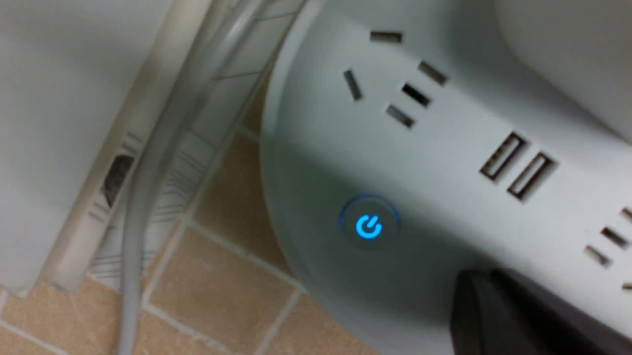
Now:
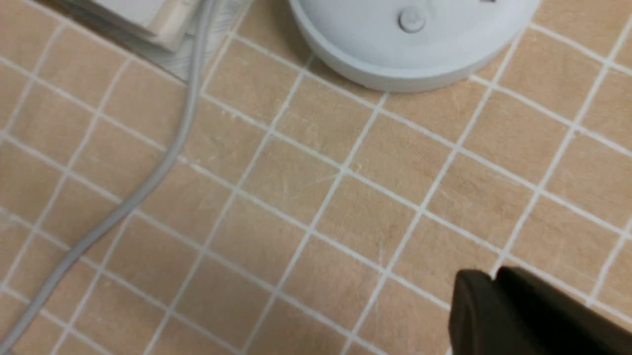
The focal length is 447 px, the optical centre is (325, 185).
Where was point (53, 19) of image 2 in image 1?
out of view
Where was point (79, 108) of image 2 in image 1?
out of view
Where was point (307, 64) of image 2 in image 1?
[307, 280]
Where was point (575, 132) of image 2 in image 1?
out of view
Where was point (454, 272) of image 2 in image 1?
out of view
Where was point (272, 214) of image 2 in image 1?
out of view
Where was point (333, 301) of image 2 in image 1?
out of view
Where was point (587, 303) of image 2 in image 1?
out of view
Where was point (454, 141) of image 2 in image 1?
out of view
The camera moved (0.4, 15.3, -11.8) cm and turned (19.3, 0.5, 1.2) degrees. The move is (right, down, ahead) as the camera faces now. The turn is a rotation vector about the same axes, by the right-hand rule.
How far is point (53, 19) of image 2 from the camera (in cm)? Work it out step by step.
Same point in image 1: out of view, so can't triangulate
Estimated depth ≈ 27.4 cm
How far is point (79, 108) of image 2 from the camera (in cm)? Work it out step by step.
Same point in image 1: out of view, so can't triangulate
Estimated depth ≈ 26.7 cm
